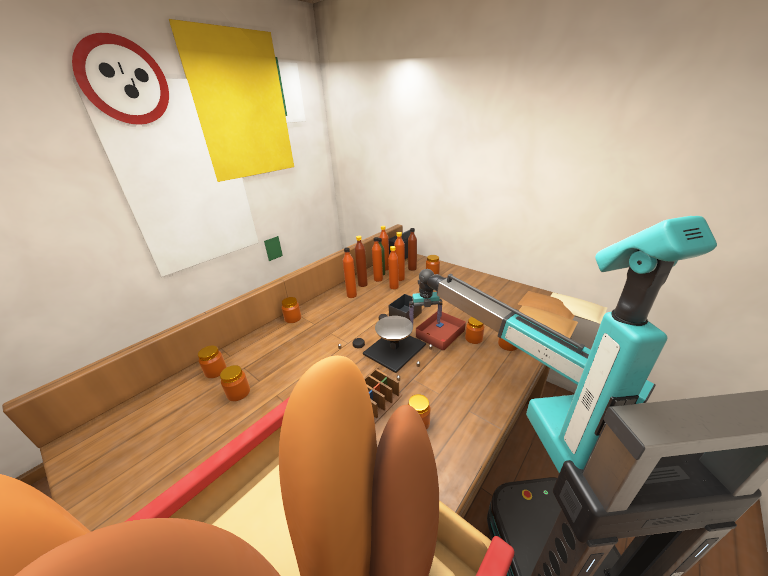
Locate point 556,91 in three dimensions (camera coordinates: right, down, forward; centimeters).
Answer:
(96.2, -109.5, 177.3)

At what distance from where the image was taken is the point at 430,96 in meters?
2.24

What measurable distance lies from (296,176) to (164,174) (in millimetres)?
1055

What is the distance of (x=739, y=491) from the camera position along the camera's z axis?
825 millimetres

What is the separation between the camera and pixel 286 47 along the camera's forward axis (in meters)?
2.49

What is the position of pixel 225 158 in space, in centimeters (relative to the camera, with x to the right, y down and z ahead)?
(-118.0, -96.4, 236.7)

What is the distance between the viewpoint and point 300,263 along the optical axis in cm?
321.6

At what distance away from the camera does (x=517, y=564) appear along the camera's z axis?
4.488ft

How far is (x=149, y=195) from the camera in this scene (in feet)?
6.82

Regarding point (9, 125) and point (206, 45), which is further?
point (206, 45)

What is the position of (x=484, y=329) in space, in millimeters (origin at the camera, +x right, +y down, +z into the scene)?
(552, 228, 1748)

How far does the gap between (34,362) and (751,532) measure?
4091 millimetres

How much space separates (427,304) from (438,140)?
56.03 inches

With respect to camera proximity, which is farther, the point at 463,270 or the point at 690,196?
the point at 463,270

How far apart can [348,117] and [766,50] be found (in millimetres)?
2442

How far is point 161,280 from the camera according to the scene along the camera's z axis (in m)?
2.29

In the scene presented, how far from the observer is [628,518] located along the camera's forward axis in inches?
32.85

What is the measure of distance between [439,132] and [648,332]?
80.20 inches

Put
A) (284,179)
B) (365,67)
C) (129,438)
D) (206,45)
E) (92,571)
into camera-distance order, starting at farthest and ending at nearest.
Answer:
1. (284,179)
2. (365,67)
3. (206,45)
4. (129,438)
5. (92,571)

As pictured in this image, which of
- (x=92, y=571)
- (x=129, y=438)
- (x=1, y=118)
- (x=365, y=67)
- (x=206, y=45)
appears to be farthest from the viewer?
(x=365, y=67)

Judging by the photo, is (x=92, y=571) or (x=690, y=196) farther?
(x=690, y=196)

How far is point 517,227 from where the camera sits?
2.23 metres

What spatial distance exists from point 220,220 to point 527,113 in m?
2.27
